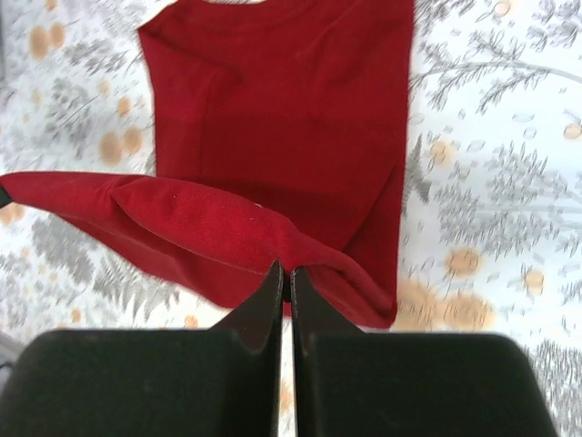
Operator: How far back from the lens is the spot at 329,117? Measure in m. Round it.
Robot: about 0.28 m
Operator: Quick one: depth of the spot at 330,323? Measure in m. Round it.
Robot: about 0.08 m
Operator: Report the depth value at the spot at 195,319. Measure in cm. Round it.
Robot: about 39 cm
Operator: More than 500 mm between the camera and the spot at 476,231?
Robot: no
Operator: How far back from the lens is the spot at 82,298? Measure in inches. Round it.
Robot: about 19 in
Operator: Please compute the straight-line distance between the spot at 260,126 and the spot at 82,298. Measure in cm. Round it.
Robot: about 37 cm
